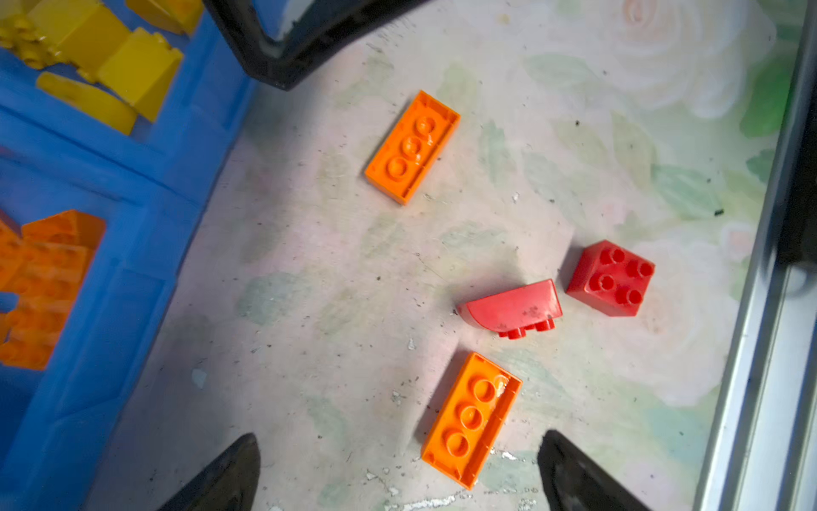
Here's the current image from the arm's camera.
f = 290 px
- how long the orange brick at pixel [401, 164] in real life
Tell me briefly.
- The longest visible dimension of the orange brick at pixel [401, 164] is 2.6 inches.
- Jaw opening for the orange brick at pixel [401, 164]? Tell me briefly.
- Measured across, the orange brick at pixel [401, 164] comes to 1.3 inches.
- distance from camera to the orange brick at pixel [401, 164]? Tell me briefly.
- The distance between the lens and the orange brick at pixel [401, 164] is 7.2 inches.
